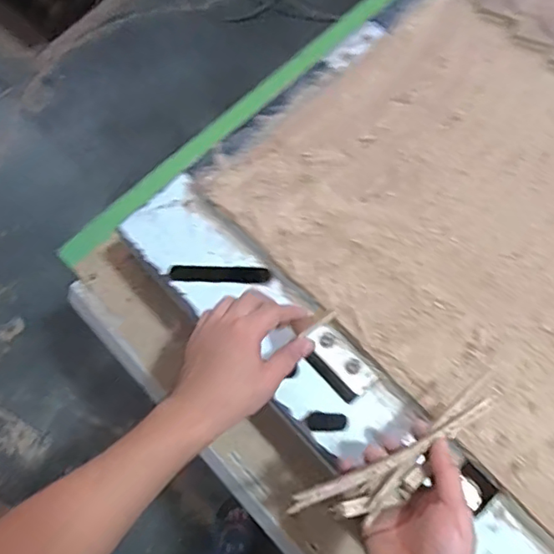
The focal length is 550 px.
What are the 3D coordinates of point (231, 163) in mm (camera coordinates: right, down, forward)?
(-58, -147, 707)

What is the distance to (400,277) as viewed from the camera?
2.168 feet

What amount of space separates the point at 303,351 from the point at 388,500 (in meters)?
0.16

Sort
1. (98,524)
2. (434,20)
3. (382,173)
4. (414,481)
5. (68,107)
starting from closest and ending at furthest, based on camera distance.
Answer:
(98,524) < (414,481) < (382,173) < (434,20) < (68,107)

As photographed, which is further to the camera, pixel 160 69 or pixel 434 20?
pixel 160 69

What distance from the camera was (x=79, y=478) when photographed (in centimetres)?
46.0

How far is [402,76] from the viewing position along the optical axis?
73.0cm

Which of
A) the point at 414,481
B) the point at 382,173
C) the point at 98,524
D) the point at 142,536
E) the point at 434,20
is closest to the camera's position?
the point at 98,524

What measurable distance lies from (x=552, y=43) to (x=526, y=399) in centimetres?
47.5

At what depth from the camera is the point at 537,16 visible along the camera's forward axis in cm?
75.2

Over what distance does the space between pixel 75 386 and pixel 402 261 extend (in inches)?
45.36

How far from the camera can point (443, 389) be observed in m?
0.62

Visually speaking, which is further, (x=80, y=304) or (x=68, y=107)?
(x=68, y=107)

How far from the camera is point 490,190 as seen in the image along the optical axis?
2.244 ft

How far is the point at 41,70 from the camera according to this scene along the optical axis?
5.772ft

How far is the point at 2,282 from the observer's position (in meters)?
1.56

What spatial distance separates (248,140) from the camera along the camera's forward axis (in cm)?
72.3

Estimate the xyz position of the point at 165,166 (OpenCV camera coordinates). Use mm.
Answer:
(-169, -166, 823)

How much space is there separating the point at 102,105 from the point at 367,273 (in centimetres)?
152.2

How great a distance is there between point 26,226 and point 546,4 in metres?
1.54

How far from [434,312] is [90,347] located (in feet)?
3.78

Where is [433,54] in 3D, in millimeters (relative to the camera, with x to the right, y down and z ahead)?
(209, -298, 743)

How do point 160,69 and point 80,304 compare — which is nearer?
point 80,304
